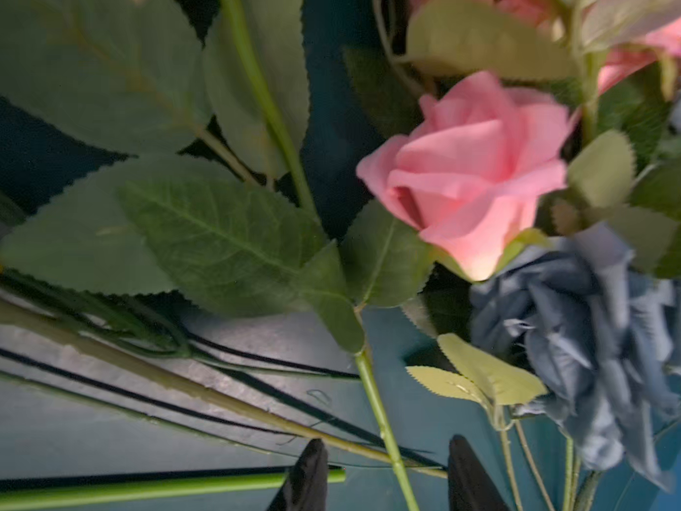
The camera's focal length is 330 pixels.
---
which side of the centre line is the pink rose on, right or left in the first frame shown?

right

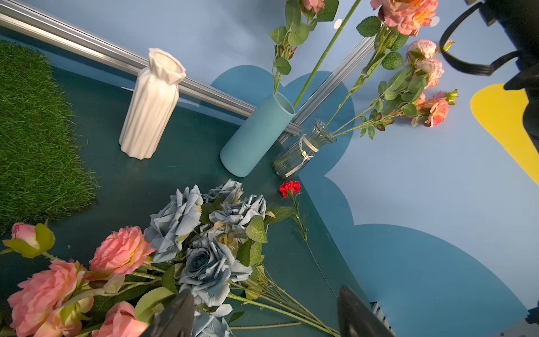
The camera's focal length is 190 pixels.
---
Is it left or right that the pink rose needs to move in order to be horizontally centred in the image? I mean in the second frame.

right

